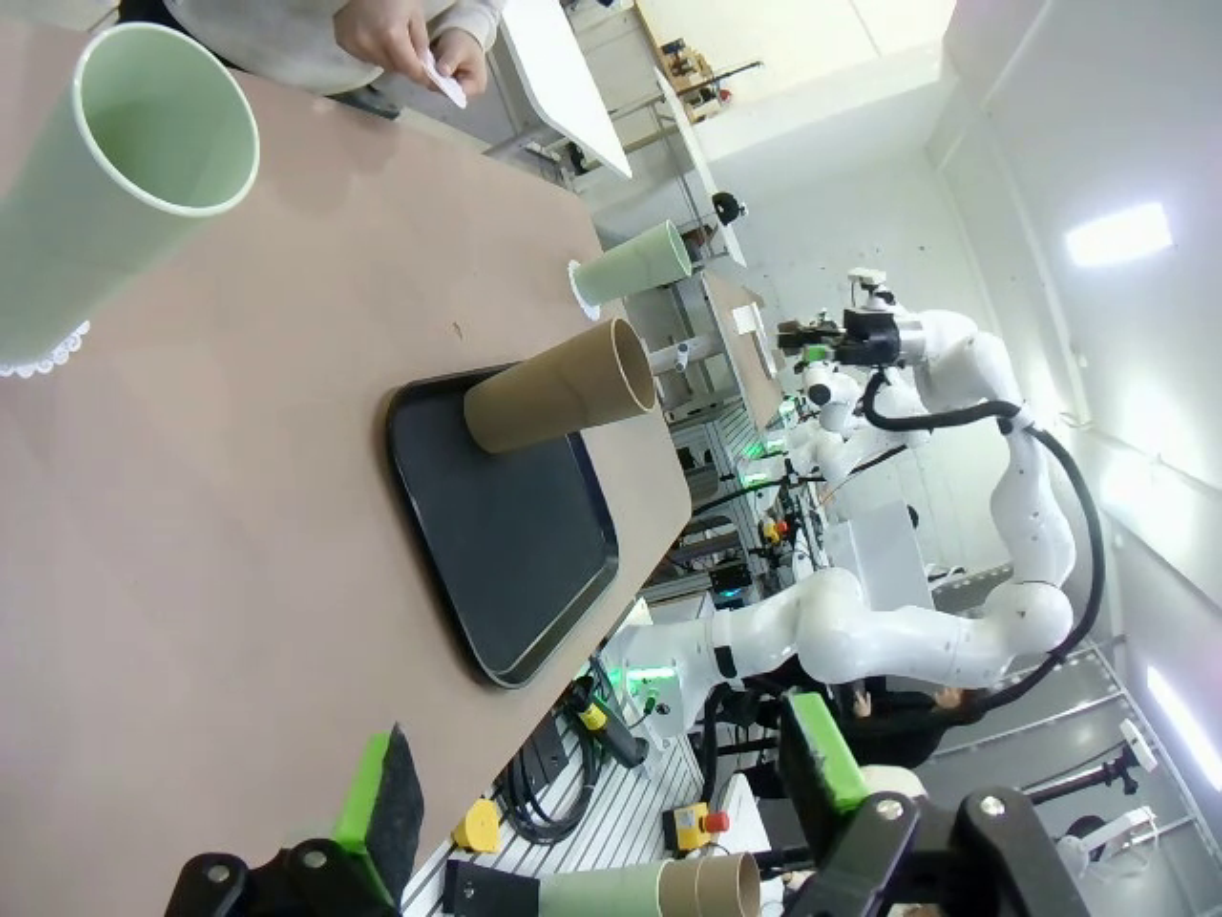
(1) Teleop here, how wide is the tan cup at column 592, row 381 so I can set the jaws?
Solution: about 7.1 centimetres
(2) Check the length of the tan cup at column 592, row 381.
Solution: about 17.2 centimetres
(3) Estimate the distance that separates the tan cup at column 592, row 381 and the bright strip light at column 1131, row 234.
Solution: about 322.0 centimetres
